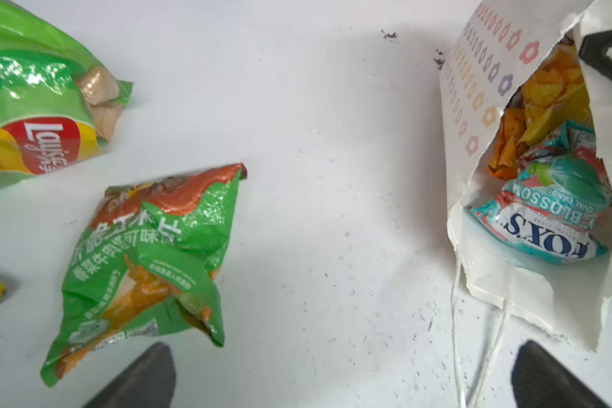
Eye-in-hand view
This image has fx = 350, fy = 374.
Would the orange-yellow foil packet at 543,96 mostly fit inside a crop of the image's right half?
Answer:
yes
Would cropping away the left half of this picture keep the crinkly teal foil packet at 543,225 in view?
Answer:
yes
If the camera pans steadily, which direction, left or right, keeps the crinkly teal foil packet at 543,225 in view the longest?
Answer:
right
